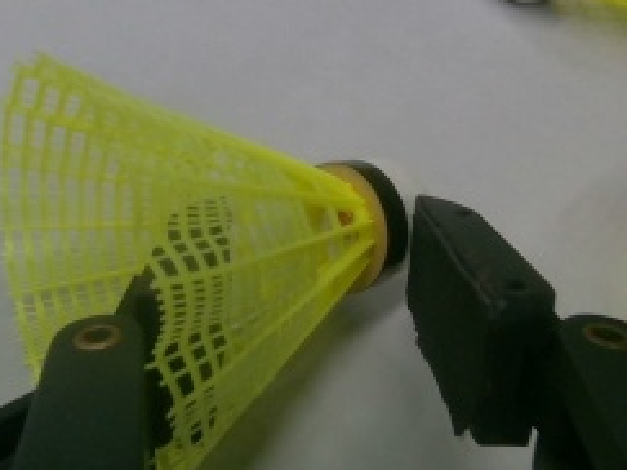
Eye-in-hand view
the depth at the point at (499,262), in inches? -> About 3.0 inches.
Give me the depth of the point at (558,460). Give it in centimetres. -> About 6.9 centimetres.
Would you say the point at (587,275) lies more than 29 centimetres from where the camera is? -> No.
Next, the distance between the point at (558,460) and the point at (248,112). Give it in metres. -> About 0.111 metres.
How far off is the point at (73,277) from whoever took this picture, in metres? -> About 0.095 metres.
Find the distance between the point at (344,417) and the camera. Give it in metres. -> About 0.112 metres.
